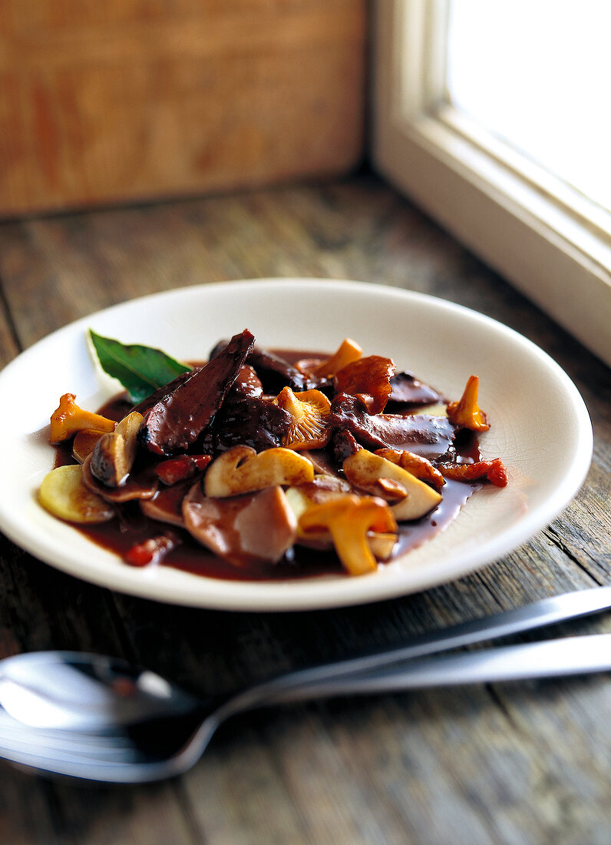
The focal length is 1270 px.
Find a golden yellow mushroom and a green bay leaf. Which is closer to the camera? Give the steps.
Golden yellow mushroom: pixel (351, 527), depth ≈ 49.3 cm
Green bay leaf: pixel (136, 365), depth ≈ 61.7 cm
Comparison: 49.3 < 61.7
Closer to the camera: golden yellow mushroom
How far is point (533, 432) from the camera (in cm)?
56.6
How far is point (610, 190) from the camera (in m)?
0.714
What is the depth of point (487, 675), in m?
0.474
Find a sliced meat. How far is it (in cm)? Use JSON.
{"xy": [194, 399], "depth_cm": 55.2}
